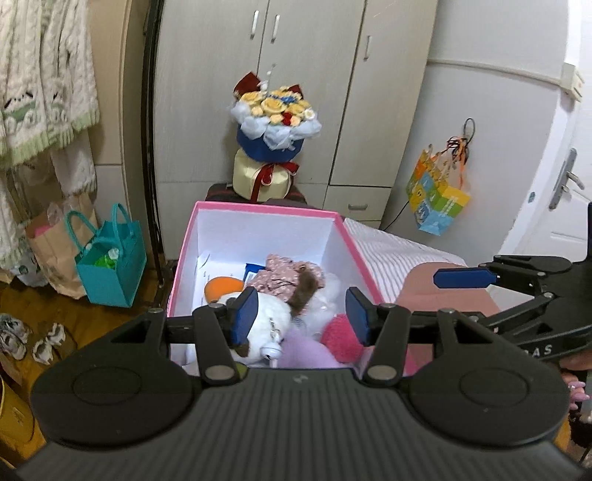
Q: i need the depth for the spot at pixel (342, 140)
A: around 104.5cm
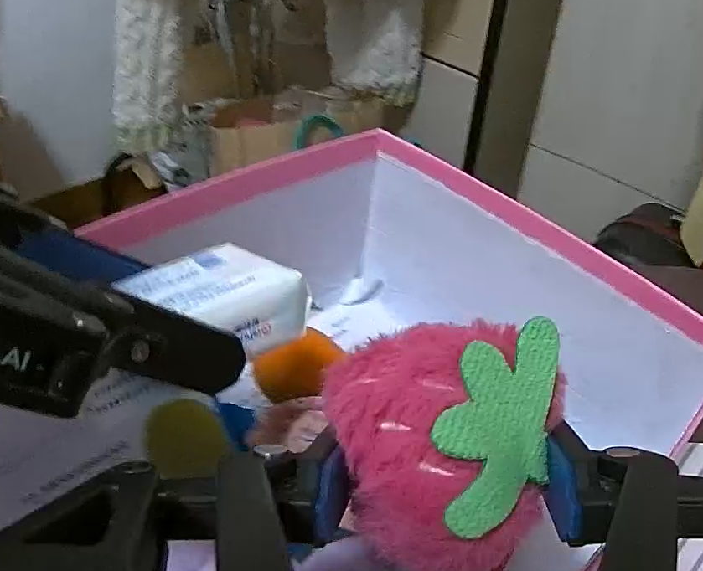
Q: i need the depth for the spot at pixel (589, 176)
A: around 90.2cm
